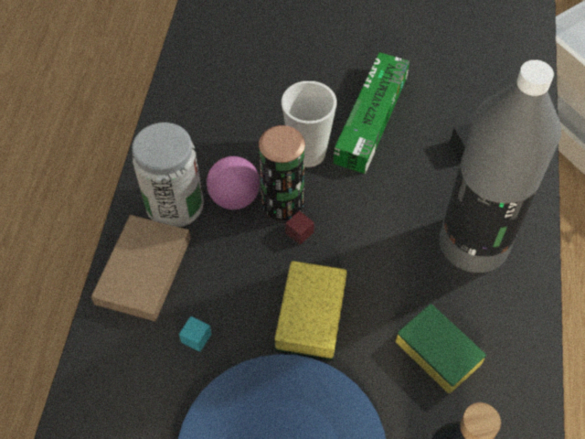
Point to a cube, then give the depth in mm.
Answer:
(195, 334), 932 mm

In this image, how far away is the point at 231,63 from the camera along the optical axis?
46.75 inches

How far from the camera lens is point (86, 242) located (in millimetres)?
1862

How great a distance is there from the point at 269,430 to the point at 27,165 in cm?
129.5

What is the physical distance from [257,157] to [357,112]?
0.147 meters

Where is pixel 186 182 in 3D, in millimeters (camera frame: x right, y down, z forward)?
(-126, -44, 964)

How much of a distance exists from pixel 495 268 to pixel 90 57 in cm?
148.5

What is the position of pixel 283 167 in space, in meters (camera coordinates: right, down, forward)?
(-0.010, -0.059, 0.942)

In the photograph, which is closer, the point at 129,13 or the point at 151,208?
the point at 151,208

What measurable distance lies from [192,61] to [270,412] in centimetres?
54.0

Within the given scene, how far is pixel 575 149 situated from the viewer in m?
1.931

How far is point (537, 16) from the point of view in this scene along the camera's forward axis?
4.065 feet

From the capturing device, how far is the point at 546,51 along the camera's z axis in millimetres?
1200

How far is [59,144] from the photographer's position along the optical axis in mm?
2011

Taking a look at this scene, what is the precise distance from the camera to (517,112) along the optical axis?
78.6 cm

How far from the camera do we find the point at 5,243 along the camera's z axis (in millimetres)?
1861

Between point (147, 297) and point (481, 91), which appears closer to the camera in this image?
point (147, 297)

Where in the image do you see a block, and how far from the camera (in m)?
[299,228], 1.008 m
